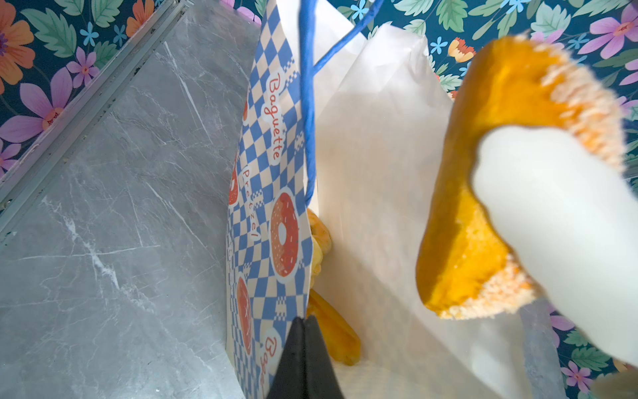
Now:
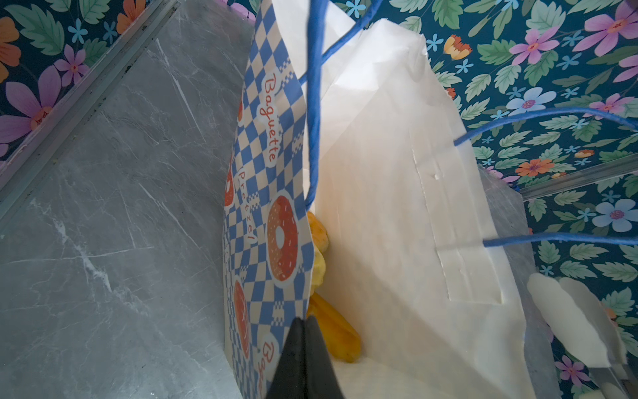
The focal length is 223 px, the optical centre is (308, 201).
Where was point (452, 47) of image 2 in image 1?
[456, 49]
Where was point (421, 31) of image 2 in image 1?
[425, 34]
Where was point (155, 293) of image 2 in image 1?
[161, 291]
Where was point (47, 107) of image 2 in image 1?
[58, 107]
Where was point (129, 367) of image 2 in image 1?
[135, 363]
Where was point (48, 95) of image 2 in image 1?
[59, 96]
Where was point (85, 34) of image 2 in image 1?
[96, 37]
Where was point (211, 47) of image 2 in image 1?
[217, 49]
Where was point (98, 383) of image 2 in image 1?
[105, 379]
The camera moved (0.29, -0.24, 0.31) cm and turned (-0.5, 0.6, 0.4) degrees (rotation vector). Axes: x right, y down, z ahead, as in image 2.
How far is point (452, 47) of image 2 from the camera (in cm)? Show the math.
Same point in image 1: (456, 49)
Lens distortion: small, but non-square pixels can throw off triangulation
Estimated depth ~ 49.4 cm
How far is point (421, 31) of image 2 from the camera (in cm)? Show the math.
Same point in image 1: (425, 34)
Lens distortion: small, but non-square pixels can throw off triangulation
Estimated depth ~ 48.1 cm
